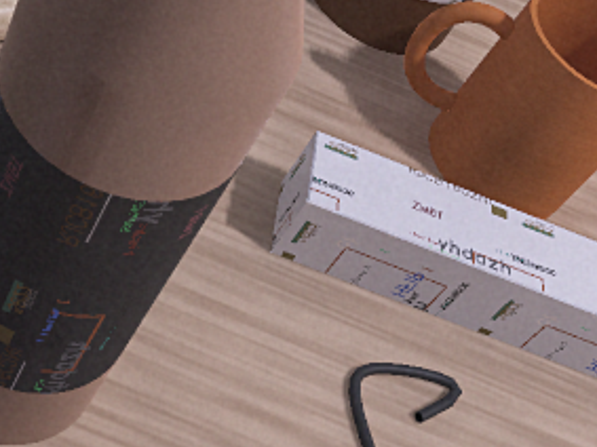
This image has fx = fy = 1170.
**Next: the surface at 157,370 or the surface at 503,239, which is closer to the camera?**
the surface at 157,370

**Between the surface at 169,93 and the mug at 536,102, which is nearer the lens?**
the surface at 169,93

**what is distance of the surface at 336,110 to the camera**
60.0 centimeters

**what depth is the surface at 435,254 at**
51.2 centimeters

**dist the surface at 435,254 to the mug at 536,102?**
9.3 centimeters

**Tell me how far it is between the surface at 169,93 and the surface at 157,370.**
20.4 centimeters

